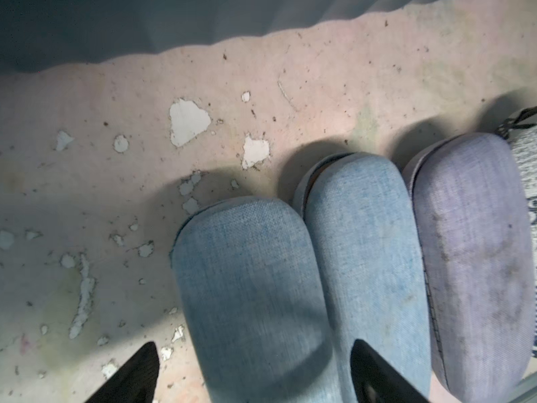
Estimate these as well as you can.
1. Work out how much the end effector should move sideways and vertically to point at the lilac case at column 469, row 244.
Right 10.7 cm; up 2.5 cm
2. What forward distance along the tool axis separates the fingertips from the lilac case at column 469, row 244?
~3.2 cm
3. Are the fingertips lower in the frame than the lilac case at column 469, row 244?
Yes
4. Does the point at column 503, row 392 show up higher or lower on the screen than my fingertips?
Lower
